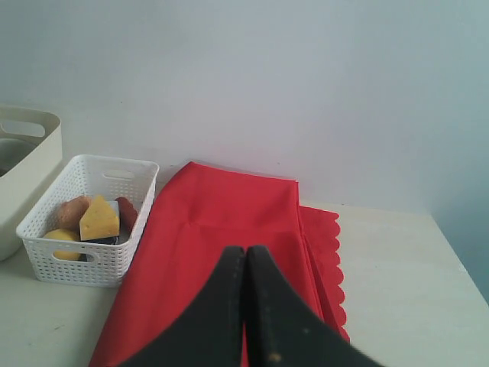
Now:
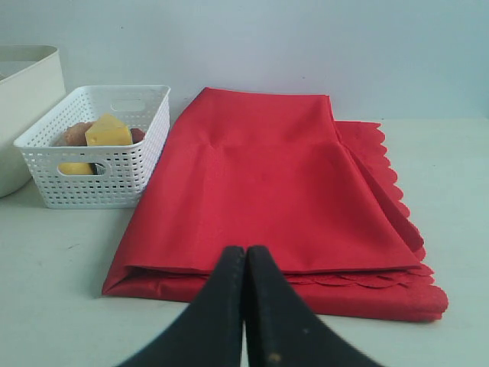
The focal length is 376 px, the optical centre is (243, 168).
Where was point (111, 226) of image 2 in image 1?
[93, 308]
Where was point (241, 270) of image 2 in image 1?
on the gripper
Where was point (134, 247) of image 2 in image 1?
[112, 345]
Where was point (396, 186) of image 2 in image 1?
[340, 287]
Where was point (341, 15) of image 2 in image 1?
[315, 122]
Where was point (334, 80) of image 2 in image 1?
[304, 169]
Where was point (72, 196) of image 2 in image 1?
[61, 274]
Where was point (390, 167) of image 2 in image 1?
[338, 265]
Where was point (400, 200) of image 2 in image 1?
[341, 304]
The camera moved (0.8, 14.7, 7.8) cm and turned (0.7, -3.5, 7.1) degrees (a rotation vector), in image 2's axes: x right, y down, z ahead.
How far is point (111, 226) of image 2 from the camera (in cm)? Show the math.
Same point in image 1: (93, 308)
Lens distortion: small
With the camera's turn undone = (93, 308) rotated by (-0.7, 3.5, -7.1) degrees = (137, 326)
Disparity in y = 326 − 226 = 100 px
Pixels from centre = 326 − 168 = 158 px
Depth = (focal length × move down − pixels from centre × move ahead) ÷ disparity = (376 × 14.7 − 158 × 7.8) ÷ 100 = (5527.2 − 1232.4) ÷ 100 = 4294.8 ÷ 100 = 42.9 cm
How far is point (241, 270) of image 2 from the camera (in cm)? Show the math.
Same point in image 1: it moves with the camera, so can't triangulate
Depth ≈ 9.8 cm
